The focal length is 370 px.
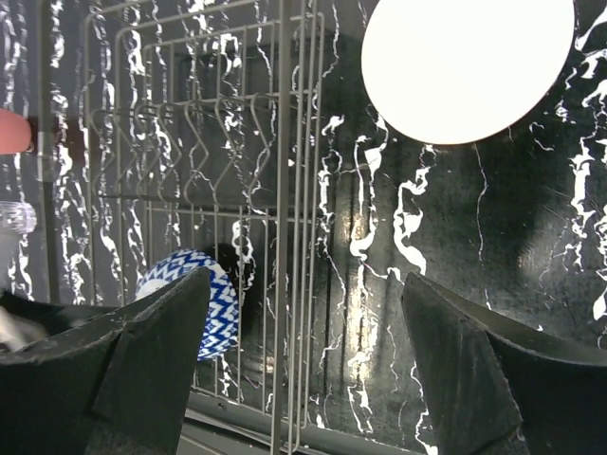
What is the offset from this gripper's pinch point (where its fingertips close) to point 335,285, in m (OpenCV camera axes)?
(0.027, 0.030, 0.189)

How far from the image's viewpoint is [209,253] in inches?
15.93

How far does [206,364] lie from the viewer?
1.385 feet

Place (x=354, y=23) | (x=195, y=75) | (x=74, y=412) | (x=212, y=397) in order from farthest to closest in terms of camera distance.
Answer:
(x=212, y=397) > (x=195, y=75) > (x=354, y=23) > (x=74, y=412)

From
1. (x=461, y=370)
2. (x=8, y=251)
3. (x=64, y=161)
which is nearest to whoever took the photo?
(x=461, y=370)

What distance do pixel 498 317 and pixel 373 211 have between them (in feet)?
0.736

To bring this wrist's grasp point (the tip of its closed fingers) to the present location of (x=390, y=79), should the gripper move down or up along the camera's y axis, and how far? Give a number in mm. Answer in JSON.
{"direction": "up", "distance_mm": 117}

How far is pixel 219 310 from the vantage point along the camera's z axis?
34.6 centimetres

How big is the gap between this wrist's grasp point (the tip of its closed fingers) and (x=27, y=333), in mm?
173

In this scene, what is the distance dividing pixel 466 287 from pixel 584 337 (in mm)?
82

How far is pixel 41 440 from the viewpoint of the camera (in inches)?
2.39

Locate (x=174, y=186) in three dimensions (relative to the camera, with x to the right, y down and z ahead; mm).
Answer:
(-151, -51, 419)

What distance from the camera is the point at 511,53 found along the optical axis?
207mm

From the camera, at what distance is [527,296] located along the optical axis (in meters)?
0.268

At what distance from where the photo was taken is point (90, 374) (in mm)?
70

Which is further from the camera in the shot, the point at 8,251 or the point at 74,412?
the point at 8,251

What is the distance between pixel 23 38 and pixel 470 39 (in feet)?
2.025

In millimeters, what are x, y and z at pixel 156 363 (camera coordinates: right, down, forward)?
(-40, 35, 99)

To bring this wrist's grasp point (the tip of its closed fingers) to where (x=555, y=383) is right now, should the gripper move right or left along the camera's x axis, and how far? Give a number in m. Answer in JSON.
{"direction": "right", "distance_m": 0.040}

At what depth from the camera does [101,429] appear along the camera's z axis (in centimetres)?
7.4

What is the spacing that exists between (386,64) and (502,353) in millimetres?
211

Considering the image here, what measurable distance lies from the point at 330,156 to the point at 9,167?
55.4 cm

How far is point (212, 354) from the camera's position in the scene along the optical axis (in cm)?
35.7

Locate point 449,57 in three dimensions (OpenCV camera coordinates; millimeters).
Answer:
(85, -105, 222)

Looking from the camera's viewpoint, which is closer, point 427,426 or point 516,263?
point 516,263

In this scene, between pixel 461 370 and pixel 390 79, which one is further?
pixel 390 79

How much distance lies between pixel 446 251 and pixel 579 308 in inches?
3.76
